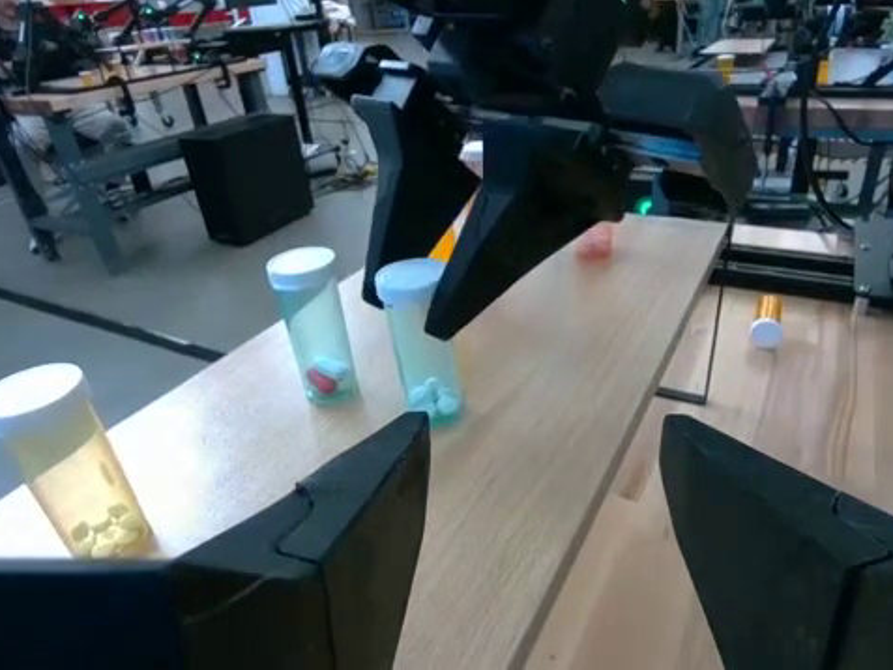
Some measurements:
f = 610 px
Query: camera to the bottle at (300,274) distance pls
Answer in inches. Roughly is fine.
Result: Roughly 9 inches.
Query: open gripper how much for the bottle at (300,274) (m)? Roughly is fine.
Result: 0.02 metres wide.
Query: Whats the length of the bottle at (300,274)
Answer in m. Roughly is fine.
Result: around 0.06 metres
